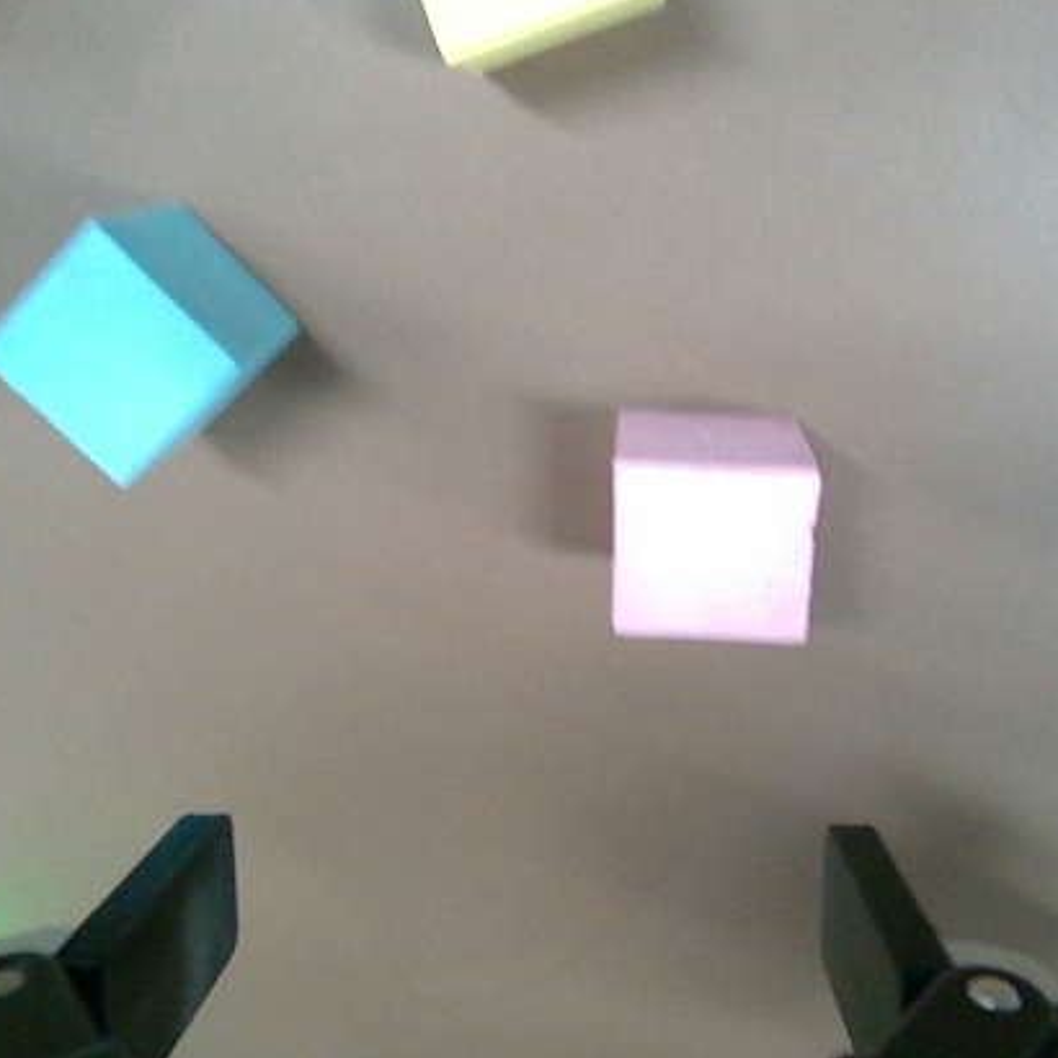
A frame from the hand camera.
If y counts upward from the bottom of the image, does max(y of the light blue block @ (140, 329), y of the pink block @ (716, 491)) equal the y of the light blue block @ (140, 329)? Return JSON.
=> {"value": "yes"}
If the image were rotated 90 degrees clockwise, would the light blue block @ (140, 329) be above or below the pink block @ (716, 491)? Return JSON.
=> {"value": "above"}
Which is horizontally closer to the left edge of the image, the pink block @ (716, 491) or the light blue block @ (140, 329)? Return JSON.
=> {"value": "the light blue block"}
